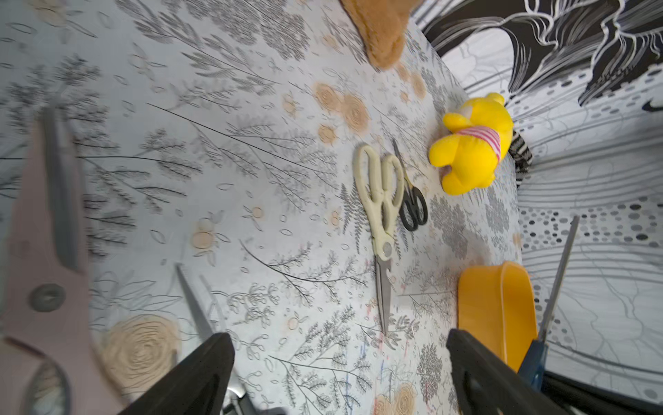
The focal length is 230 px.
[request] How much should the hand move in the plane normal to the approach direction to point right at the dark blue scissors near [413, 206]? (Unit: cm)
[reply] 10.4 centimetres right / 5.1 centimetres down.
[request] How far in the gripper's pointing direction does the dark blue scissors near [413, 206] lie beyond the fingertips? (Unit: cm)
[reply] 21.8 centimetres.
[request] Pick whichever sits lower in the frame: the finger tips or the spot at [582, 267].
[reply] The finger tips.
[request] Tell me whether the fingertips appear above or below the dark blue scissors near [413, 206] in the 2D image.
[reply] Below.
